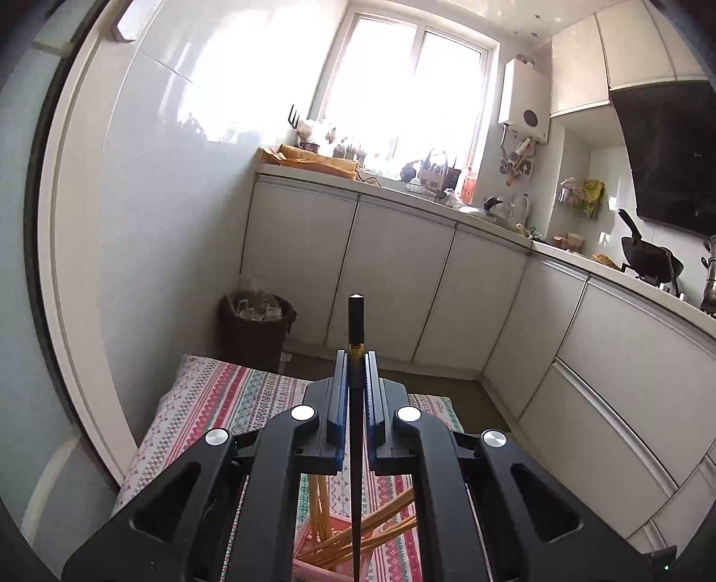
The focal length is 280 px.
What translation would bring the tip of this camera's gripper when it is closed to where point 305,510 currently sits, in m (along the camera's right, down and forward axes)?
(-0.073, 0.269, 0.163)

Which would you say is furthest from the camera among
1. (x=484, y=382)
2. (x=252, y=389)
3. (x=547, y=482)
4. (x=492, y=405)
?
(x=484, y=382)

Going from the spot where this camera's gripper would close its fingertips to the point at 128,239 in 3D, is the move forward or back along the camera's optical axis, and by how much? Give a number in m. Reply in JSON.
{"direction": "forward", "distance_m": 0.208}

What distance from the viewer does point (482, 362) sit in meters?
1.26

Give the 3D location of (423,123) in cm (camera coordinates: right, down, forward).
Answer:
(41.3, -108.3, 149.0)

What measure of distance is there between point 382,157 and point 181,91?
1356 mm

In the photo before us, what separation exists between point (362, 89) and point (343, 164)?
2.579 ft

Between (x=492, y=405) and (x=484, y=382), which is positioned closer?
(x=492, y=405)

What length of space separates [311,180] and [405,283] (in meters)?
0.54

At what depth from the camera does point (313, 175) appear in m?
0.93

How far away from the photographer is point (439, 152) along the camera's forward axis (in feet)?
4.72

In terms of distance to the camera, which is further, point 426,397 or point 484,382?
point 484,382

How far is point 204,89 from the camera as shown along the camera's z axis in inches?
15.48

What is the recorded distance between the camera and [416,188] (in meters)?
1.40

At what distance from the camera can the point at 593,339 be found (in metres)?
0.65

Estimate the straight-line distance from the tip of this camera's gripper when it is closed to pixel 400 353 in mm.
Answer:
1120

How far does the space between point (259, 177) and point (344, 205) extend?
1.126ft

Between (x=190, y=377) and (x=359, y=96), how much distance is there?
1.75 m

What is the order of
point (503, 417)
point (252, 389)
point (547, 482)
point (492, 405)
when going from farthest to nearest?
point (492, 405), point (503, 417), point (252, 389), point (547, 482)

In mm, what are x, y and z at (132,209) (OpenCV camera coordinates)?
(-376, -140, 330)

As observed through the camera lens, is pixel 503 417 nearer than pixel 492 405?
Yes

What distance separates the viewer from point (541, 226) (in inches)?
52.49

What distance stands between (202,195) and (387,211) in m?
0.65

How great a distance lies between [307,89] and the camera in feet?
3.95

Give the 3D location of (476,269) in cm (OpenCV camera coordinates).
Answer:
(49.8, -10.1, 109.1)

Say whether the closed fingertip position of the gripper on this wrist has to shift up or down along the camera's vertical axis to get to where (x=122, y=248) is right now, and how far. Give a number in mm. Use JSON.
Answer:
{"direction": "up", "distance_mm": 109}

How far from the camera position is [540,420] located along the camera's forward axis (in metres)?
0.79
